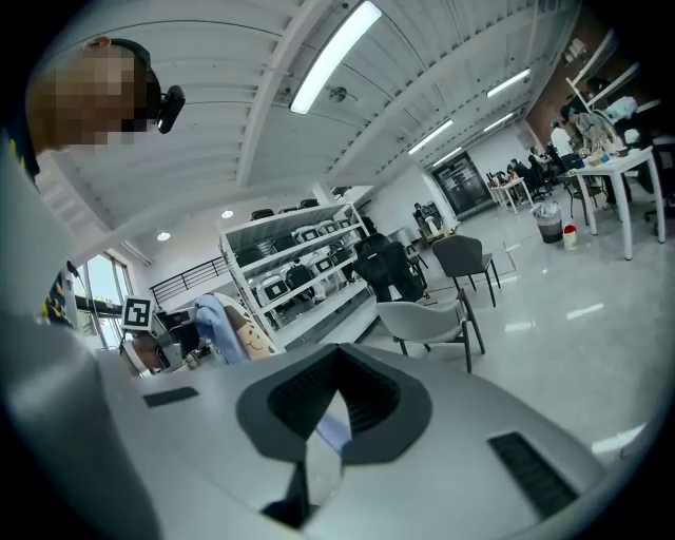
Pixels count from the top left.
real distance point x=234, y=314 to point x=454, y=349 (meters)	1.5
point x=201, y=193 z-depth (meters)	1.8
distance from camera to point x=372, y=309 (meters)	2.4
